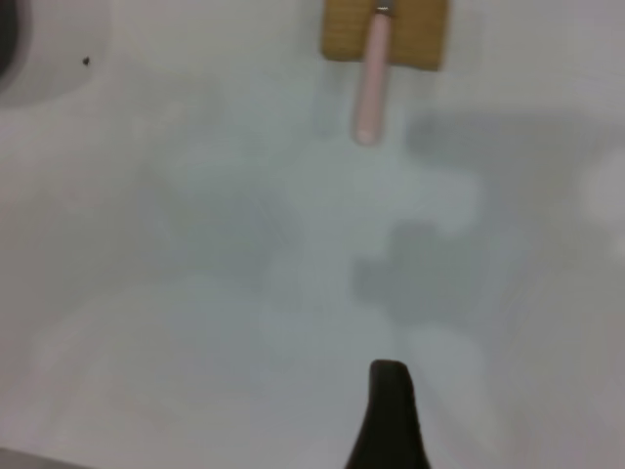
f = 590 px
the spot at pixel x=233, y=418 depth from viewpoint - 0.357 metres
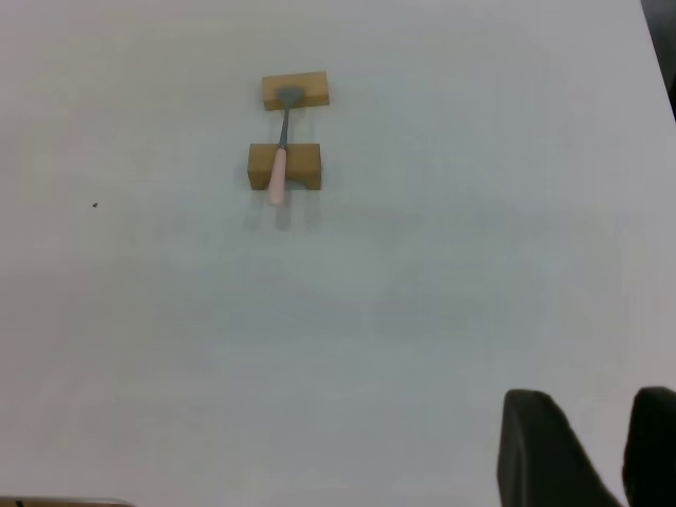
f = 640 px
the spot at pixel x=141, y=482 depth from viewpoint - 0.446 metres
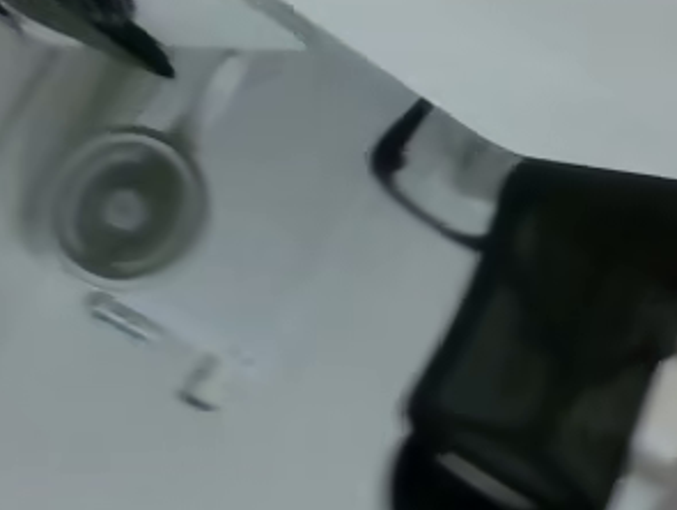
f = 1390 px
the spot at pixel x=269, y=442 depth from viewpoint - 3.758 metres
